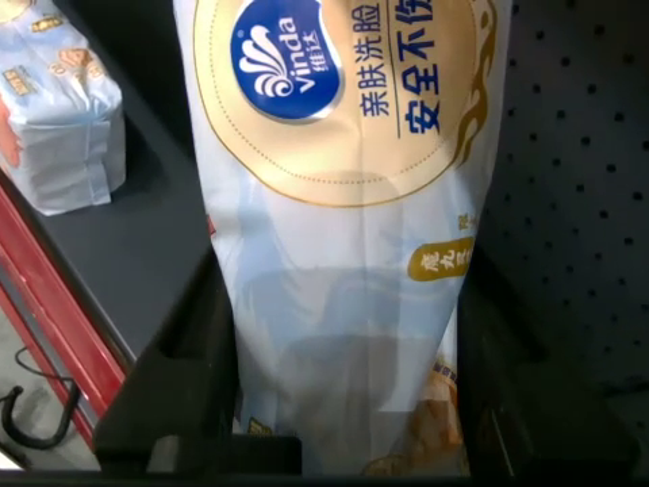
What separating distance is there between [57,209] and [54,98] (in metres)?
0.097

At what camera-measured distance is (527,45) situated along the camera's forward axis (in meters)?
0.327

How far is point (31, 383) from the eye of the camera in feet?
3.430

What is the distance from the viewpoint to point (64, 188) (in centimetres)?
30.8

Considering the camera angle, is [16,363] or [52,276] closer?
[52,276]

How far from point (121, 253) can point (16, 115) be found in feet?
0.388

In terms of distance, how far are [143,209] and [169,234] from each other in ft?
0.101

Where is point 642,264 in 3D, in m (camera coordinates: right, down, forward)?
(0.229, 0.015, 0.333)

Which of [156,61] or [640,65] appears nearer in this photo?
[640,65]

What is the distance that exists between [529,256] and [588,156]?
97mm

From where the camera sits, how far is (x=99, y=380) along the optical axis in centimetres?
30.6

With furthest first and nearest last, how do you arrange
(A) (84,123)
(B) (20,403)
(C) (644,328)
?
(B) (20,403)
(C) (644,328)
(A) (84,123)

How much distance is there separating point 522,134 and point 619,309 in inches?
6.11

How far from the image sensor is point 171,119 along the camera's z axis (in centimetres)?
39.7

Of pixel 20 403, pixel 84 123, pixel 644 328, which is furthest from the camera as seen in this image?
pixel 20 403

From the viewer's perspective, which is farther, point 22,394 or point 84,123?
point 22,394

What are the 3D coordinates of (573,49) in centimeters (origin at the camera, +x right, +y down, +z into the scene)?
(16.8, -13.2, 30.9)

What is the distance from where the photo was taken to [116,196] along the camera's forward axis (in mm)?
350

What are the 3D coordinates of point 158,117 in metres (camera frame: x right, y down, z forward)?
(-0.151, -0.115, 0.395)

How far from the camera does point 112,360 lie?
0.300m

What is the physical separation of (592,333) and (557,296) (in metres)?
0.039

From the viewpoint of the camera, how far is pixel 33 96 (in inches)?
10.01

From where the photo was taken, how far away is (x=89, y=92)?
272 mm
